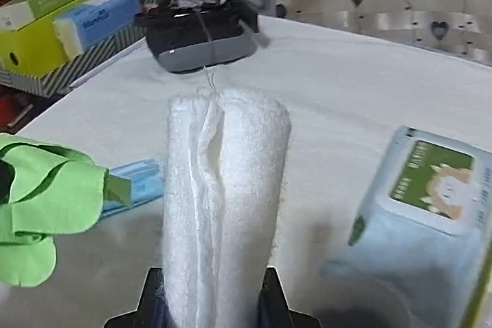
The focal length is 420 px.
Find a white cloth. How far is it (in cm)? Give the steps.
Pixel: (227, 140)
Endpoints: (163, 263), (265, 269)
Apparent size = √((265 − 163)² + (269 − 263)²) = 102 px
Physical size ≈ 2.6 cm
Depth = focal length × physical size / apparent size = 420 × 2.6 / 102 = 10.7 cm
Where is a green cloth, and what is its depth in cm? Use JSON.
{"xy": [58, 193], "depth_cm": 14.9}
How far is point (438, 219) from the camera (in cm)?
22.1
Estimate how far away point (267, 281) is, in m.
0.112
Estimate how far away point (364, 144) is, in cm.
38.6
